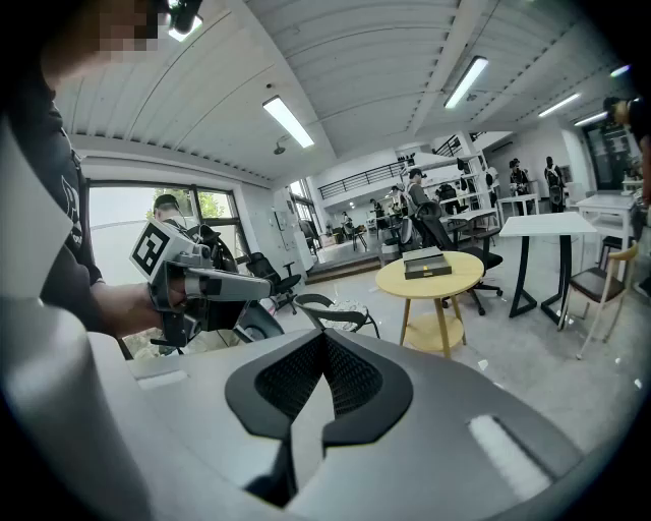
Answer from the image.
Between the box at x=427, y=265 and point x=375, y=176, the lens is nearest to the box at x=427, y=265.
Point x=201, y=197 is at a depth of 2.28m.
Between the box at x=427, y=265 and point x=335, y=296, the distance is 1.93m.
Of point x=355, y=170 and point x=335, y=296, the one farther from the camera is point x=355, y=170.
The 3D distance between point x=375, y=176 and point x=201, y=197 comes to 5.61m.
